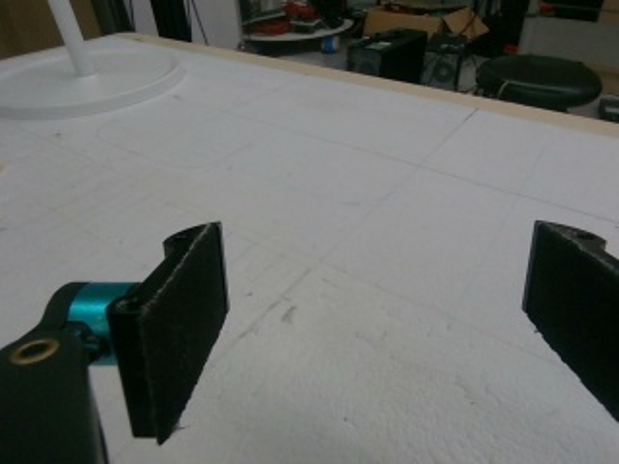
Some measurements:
What's the z-distance of point (411, 142) from the camera?
(a) 16.9 cm
(b) 33.5 cm
(c) 23.8 cm
b

which one is more distant point (294, 304) or point (289, 376)
(a) point (294, 304)
(b) point (289, 376)
a

Is it the case that point (204, 205) lies farther from the camera than point (300, 31)?
(a) Yes
(b) No
b

Need depth of point (225, 111) from the camera.
(a) 40.8 cm
(b) 18.8 cm
(c) 88.6 cm
(d) 192.5 cm
a

Range to point (341, 236)?
(a) 24.4 cm
(b) 47.8 cm
a

I need the actual distance from point (294, 304) to point (300, 31), not the on-screen one.
(a) 272.9 cm
(b) 534.7 cm
a

Give me the direct distance from point (341, 236) to point (289, 376).
(a) 9.4 cm
(b) 4.3 cm
(c) 6.4 cm
a

